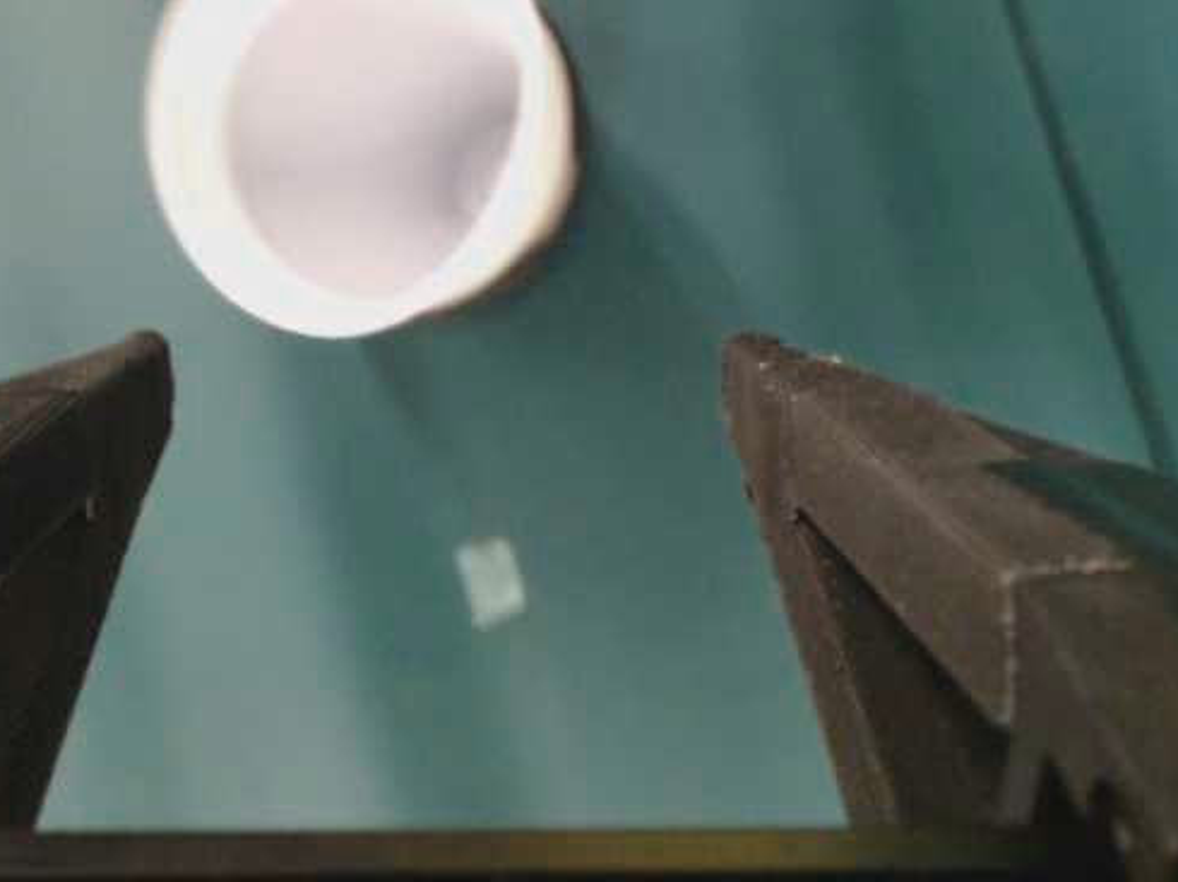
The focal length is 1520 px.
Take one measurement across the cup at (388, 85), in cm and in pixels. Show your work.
Actual span ≈ 7.7 cm
Endpoints: (158, 196), (539, 13)
Apparent span = √((539 - 158)² + (196 - 13)²) = 423 px
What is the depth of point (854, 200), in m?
0.348
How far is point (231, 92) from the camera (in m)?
0.293
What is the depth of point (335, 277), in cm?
29.5
